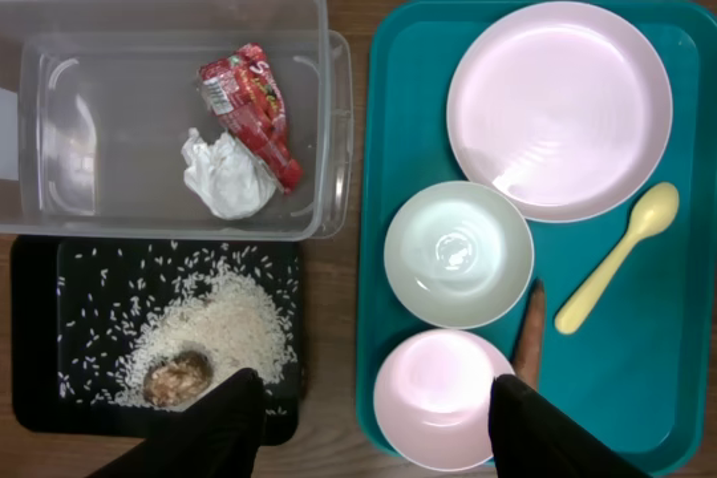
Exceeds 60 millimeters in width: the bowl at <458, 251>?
yes
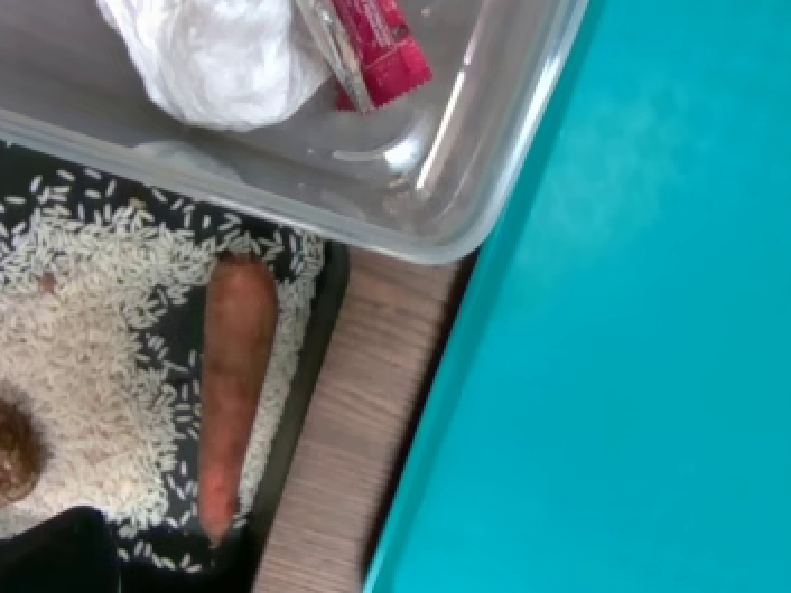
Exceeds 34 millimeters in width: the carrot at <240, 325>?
no
